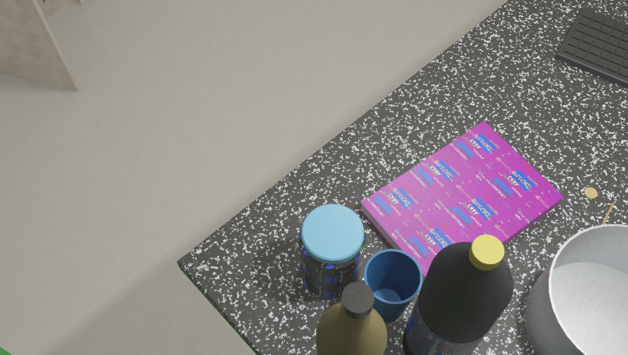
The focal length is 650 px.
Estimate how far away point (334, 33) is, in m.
2.246
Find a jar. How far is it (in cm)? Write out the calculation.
Pixel: (331, 249)
Opposite edges: (299, 251), (363, 251)
Apparent span = 363 - 299 = 64 px
Actual span: about 8.1 cm
Distance = focal length * actual span / apparent span = 650 * 8.1 / 64 = 82.3 cm
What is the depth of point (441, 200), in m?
0.961
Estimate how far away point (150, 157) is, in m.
1.991
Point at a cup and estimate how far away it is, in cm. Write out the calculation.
Pixel: (392, 282)
Opposite edges: (384, 250), (404, 311)
Apparent span = sqrt((404 - 384)^2 + (311 - 250)^2) = 64 px
Actual span: about 8.0 cm
Distance = focal length * actual span / apparent span = 650 * 8.0 / 64 = 81.2 cm
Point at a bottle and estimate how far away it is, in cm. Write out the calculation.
Pixel: (459, 299)
Opposite edges: (422, 284), (500, 315)
Apparent span = sqrt((500 - 422)^2 + (315 - 284)^2) = 84 px
Actual span: about 8.4 cm
Distance = focal length * actual span / apparent span = 650 * 8.4 / 84 = 65.0 cm
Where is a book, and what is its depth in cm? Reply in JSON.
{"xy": [461, 197], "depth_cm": 96.2}
